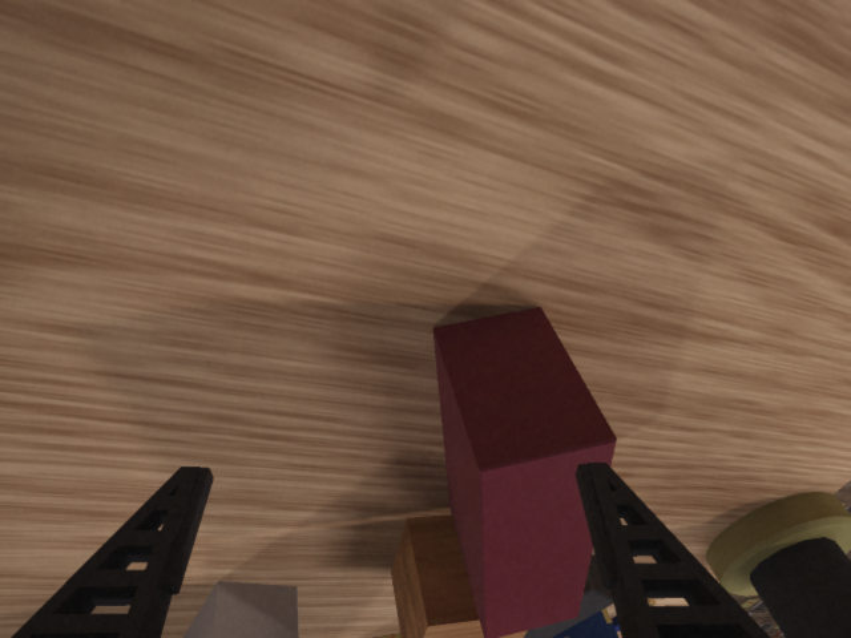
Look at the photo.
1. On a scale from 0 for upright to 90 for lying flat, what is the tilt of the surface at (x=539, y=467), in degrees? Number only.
90
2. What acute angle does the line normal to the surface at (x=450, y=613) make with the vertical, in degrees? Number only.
90
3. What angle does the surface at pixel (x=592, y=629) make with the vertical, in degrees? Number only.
0
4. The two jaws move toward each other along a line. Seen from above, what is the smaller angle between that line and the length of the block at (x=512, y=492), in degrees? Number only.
85
